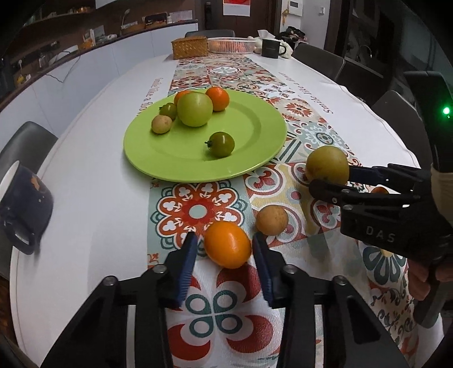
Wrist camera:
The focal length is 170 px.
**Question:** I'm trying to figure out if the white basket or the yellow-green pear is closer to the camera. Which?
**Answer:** yellow-green pear

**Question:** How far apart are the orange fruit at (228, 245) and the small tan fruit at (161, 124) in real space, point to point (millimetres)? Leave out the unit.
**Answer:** 175

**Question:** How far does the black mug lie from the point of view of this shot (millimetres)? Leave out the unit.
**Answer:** 568

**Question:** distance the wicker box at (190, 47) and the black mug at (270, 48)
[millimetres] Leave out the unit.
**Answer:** 360

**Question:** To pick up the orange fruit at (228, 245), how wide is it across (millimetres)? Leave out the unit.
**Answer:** 37

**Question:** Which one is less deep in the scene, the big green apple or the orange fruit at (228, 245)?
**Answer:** orange fruit

